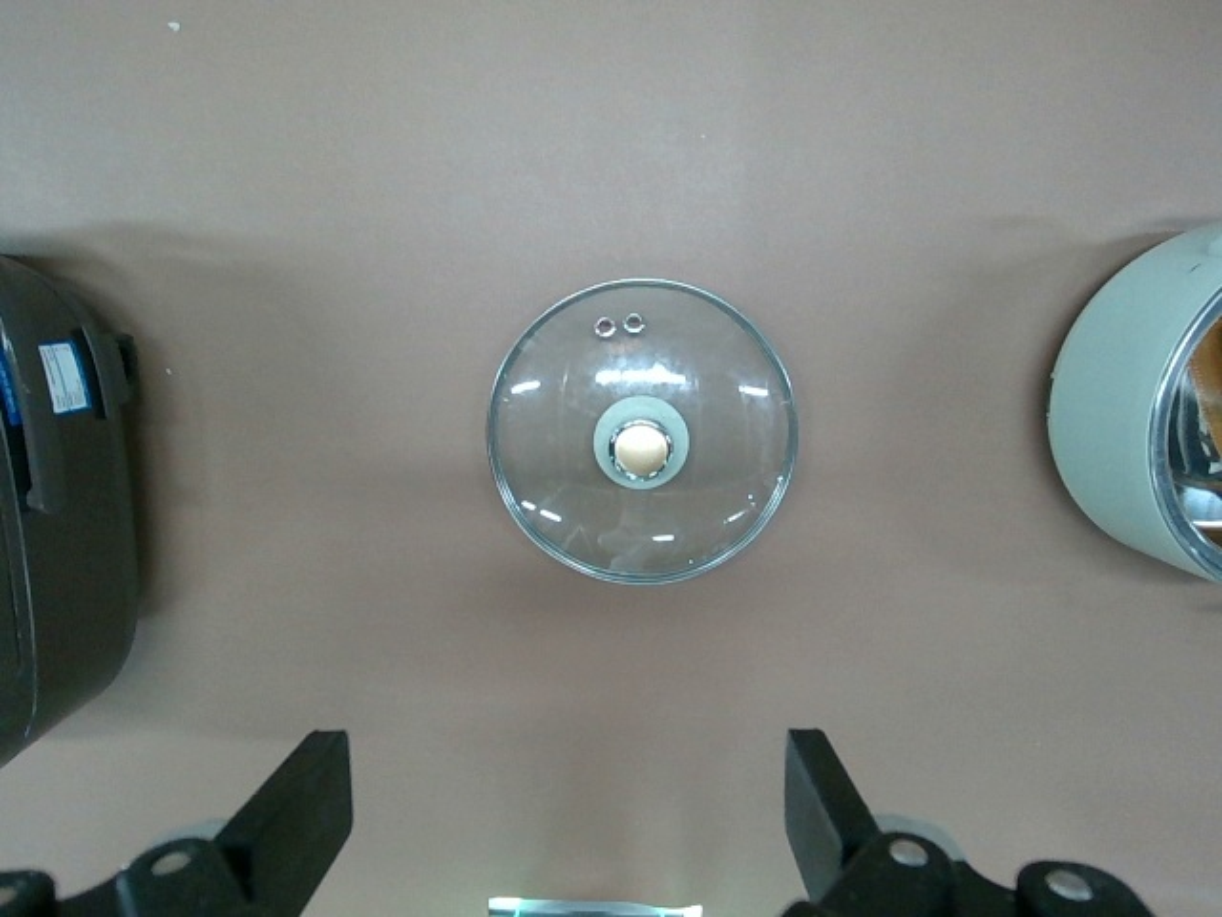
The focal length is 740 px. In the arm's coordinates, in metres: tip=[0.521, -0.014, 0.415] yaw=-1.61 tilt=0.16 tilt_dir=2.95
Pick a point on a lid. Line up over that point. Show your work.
Lid: pixel (642, 419)
Spot straight below the gripper: (615, 422)
Offset right in the picture: about 0.020 m
Offset up in the picture: about 0.003 m
Picture right, in the arm's axes = (cos(yaw), sin(yaw)) = (cos(-1.61), sin(-1.61)) = (-0.039, -0.999)
Picture up, in the arm's axes = (-sin(yaw), cos(yaw)) = (0.999, -0.039)
Move = offset right * picture right + offset up * picture up = 0.020 * (-0.039, -0.999) + 0.003 * (0.999, -0.039) = (0.002, -0.020) m
New position = tip + move = (0.521, -0.014) + (0.002, -0.020) = (0.523, -0.034) m
Length of the move = sqrt(0.002^2 + (-0.020)^2) = 0.02010 m
Lined up before moving (within 0.02 m)? 0.02010 >= 0.02, so no
